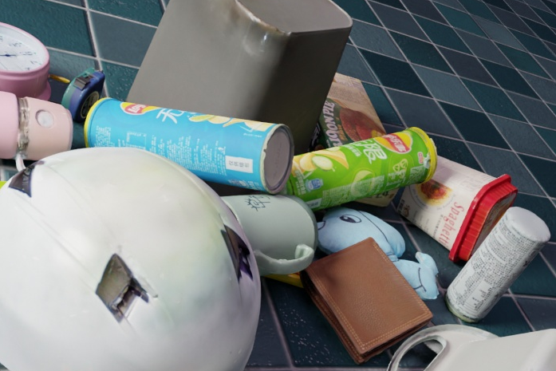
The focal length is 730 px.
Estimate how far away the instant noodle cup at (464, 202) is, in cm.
98.7
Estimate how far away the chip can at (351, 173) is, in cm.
87.5
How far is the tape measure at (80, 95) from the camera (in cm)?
82.2
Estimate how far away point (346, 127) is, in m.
0.997
